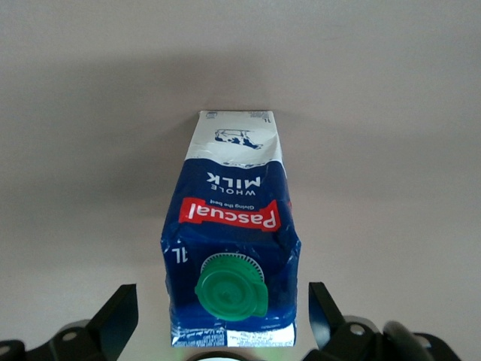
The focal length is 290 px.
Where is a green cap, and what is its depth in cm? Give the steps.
Location: (231, 287)
Edges: (195, 287), (267, 287)
Size in the image = 267 - 195 = 72 px
Real size ≈ 3.4 cm
Depth = focal length * real size / size in the image = 290 * 3.4 / 72 = 13.7 cm
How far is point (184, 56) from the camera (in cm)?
27.7
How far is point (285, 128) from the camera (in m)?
0.32
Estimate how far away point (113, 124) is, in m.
0.31
